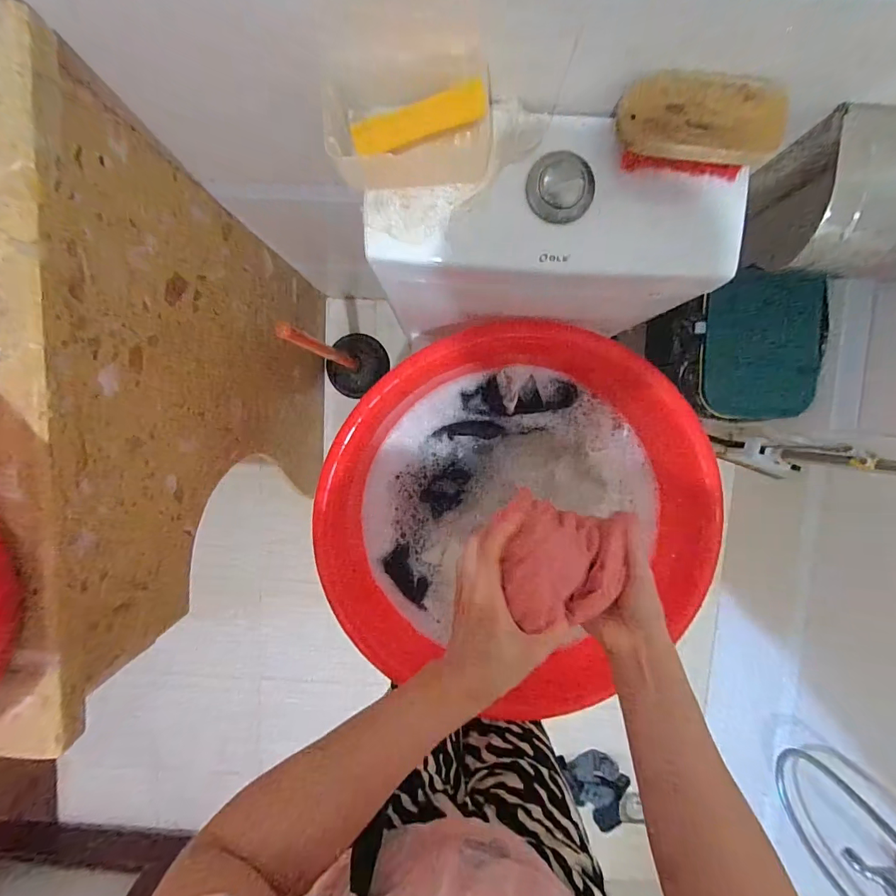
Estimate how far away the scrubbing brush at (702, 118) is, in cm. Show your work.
Opposite edges: (615, 116), (785, 131)
True span across the view ≈ 13.9 cm
Span in pixels = √((785 − 615)² + (131 − 116)²) = 171 px
Focal length ≈ 420 px
Depth = focal length × true span ÷ span in pixels = 420 × 13.9 ÷ 171 = 34.1 cm
